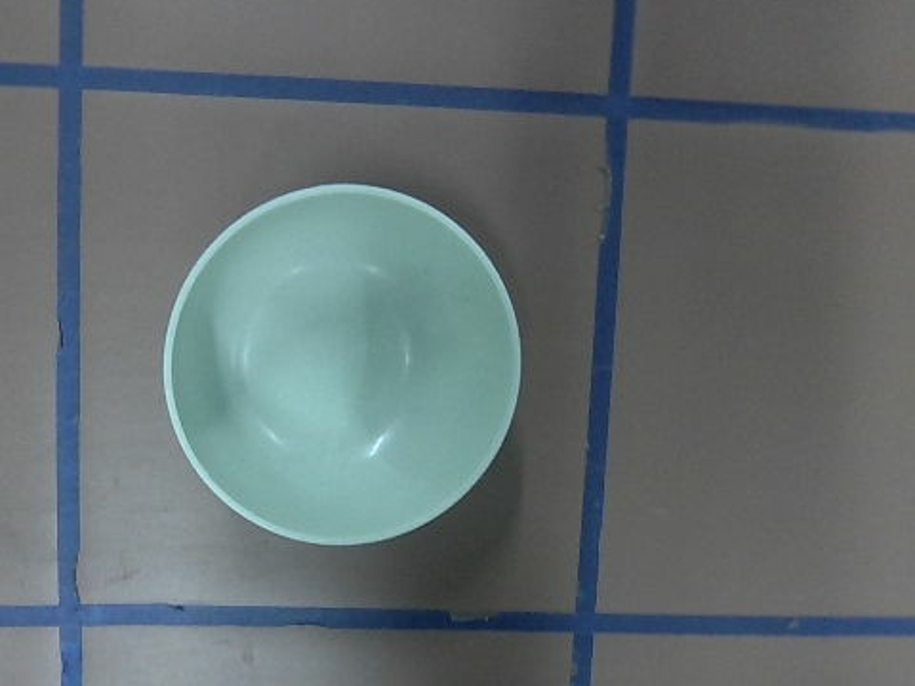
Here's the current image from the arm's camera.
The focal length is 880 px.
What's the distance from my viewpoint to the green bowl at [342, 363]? 39.4cm
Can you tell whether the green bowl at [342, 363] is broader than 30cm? No
